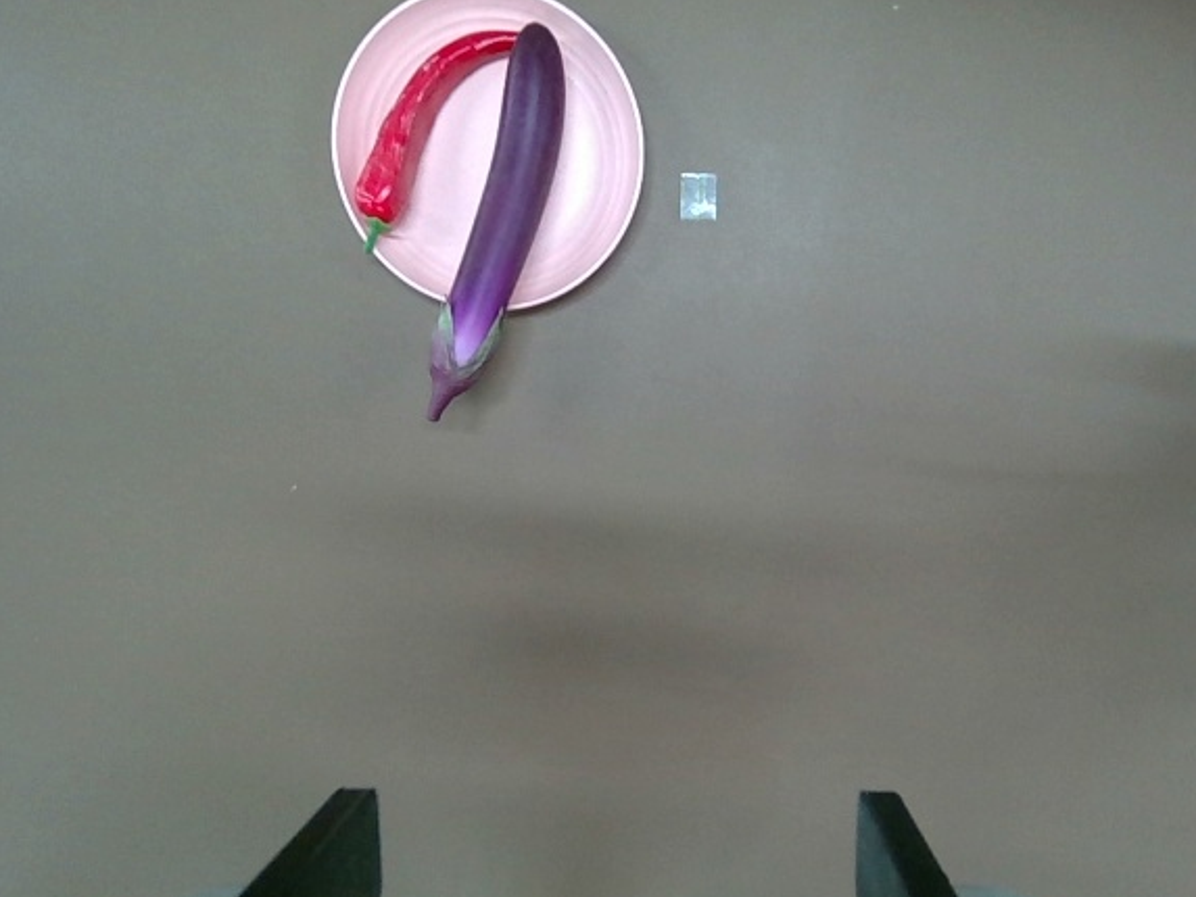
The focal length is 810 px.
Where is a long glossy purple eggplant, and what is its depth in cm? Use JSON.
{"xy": [520, 180], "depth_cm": 49.4}
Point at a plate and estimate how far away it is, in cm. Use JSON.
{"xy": [598, 176], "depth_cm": 53.4}
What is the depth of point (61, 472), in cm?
57.1
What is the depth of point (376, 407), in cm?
56.6
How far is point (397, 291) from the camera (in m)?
0.55
